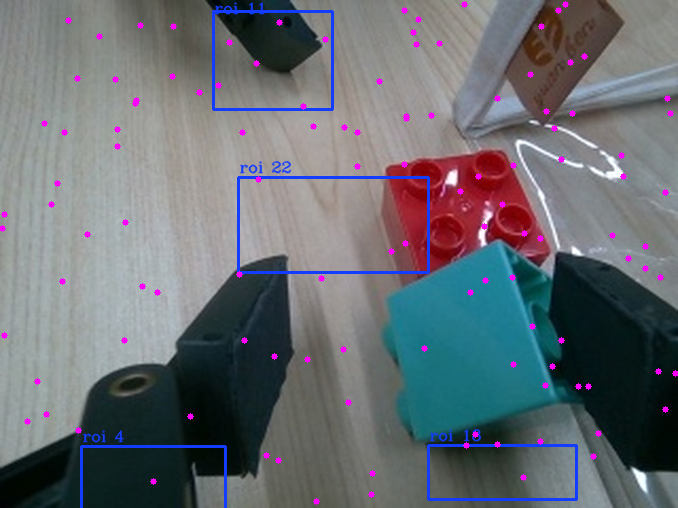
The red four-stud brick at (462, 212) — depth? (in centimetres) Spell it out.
eleven centimetres
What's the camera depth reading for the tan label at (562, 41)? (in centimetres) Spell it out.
ten centimetres
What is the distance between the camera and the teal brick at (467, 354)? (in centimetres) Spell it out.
nine centimetres
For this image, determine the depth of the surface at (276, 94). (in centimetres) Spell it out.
fifteen centimetres
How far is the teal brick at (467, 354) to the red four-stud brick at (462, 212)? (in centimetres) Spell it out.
three centimetres
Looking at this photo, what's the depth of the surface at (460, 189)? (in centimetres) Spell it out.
eleven centimetres
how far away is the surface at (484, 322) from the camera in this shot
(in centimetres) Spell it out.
eight centimetres
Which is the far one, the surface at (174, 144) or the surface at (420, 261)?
the surface at (174, 144)
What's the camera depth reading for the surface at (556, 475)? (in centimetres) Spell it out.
nine centimetres
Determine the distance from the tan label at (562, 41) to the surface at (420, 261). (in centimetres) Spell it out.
six centimetres
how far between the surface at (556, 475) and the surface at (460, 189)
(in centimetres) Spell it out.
seven centimetres
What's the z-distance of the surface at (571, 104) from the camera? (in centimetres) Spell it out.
fourteen centimetres
